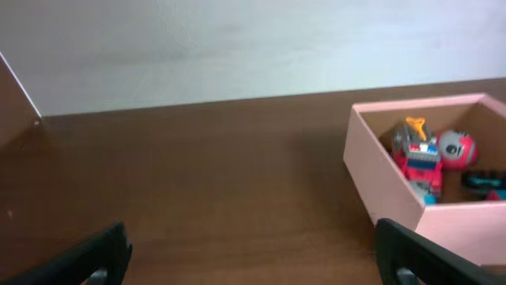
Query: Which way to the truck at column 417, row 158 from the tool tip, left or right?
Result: right
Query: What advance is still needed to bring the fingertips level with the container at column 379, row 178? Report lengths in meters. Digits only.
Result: 0.18
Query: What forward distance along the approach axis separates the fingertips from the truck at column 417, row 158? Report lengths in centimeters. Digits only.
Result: 21
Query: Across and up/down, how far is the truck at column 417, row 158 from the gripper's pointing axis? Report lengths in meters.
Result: right by 0.21 / down by 0.09
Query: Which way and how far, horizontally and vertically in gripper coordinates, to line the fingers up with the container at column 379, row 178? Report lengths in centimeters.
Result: right by 15 / down by 10
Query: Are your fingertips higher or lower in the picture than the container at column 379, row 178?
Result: lower
